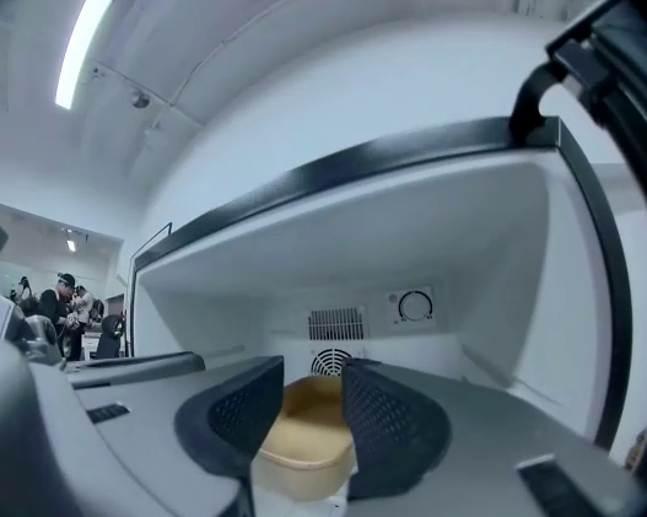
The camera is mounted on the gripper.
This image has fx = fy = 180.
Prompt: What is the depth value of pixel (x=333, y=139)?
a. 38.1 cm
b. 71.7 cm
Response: b

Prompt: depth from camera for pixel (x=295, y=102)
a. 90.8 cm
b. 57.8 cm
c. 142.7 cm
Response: a

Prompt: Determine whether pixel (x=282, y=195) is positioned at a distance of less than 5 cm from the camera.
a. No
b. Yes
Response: a

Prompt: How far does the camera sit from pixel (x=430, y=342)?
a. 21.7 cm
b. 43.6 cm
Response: a

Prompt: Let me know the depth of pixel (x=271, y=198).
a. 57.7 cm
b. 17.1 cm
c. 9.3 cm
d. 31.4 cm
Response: c

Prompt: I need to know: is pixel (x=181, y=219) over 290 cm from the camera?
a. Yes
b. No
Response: b

